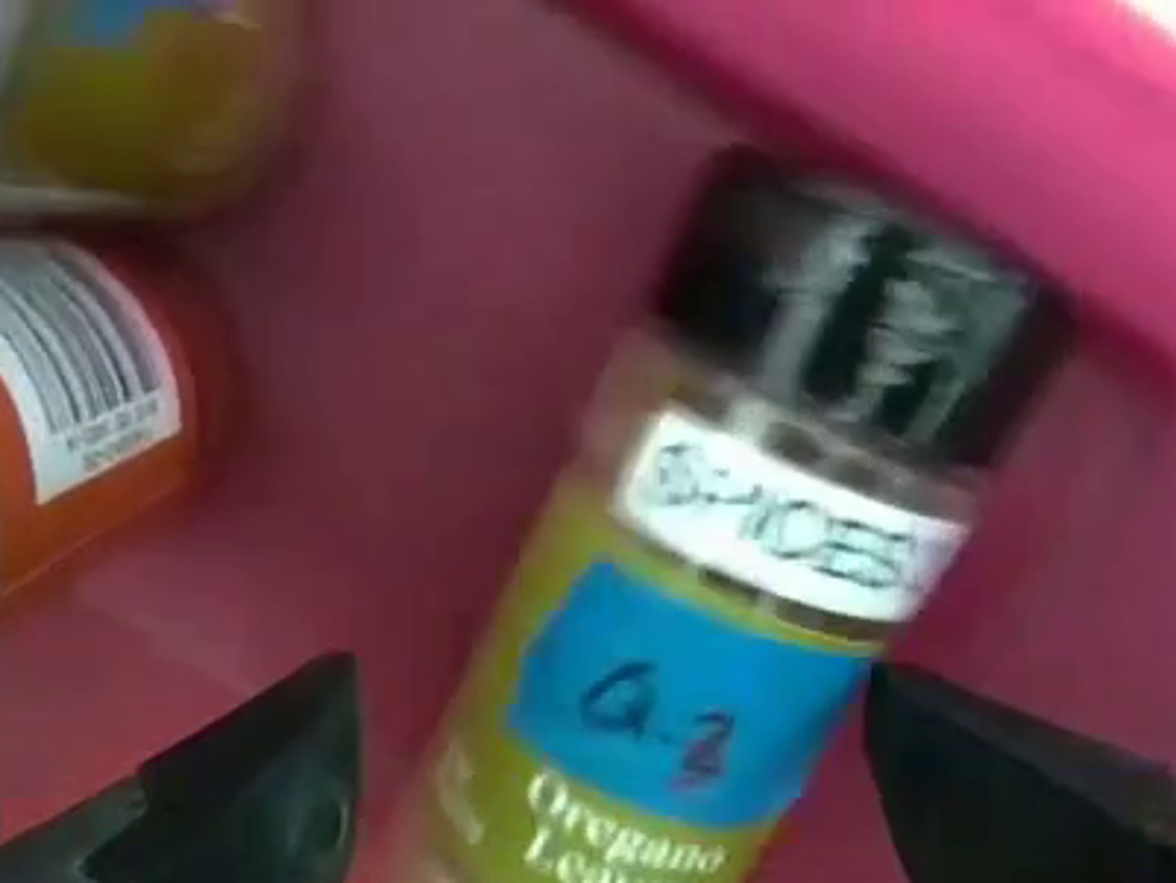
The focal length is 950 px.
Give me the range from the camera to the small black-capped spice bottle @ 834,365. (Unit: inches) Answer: approx. 3.6 in
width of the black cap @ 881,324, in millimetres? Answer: approx. 20 mm
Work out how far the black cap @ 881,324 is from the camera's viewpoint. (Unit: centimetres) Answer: approx. 9.0 cm
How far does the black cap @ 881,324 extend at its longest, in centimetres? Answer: approx. 3.8 cm
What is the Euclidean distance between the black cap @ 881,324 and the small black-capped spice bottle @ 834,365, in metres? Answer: approx. 0.006 m
